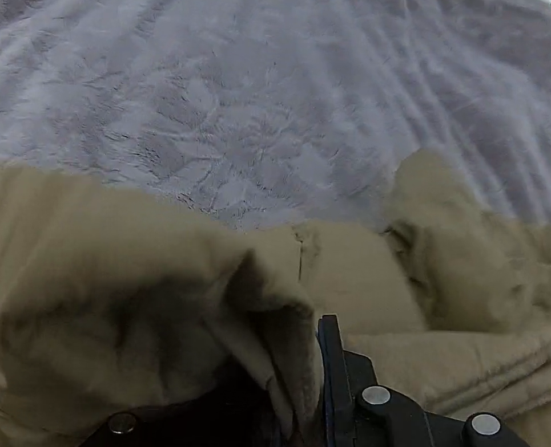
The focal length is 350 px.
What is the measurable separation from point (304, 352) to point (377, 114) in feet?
0.91

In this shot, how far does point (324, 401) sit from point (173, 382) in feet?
0.12

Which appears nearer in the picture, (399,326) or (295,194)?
(399,326)

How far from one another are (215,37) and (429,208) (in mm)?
226

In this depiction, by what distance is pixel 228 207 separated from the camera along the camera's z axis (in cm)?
20.2

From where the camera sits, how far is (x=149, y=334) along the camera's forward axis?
0.07m

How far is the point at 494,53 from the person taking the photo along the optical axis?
18.11 inches

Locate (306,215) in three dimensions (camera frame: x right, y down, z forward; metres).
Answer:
(0.020, -0.005, 0.220)

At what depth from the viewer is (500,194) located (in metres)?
0.32

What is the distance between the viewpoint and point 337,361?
0.283 ft

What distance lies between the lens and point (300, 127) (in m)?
0.26

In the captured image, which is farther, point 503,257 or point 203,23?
point 203,23

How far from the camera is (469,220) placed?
7.27 inches

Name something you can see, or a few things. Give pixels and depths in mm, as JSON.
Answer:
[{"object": "lilac fleece bed cover", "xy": [186, 74], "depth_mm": 242}, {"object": "large khaki-beige garment", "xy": [445, 313], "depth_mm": 173}]

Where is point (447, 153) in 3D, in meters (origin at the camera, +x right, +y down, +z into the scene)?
(0.174, -0.073, 0.325)

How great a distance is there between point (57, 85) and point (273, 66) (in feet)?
0.57

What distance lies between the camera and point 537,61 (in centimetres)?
43.9

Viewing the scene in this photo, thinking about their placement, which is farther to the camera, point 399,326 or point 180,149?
point 180,149
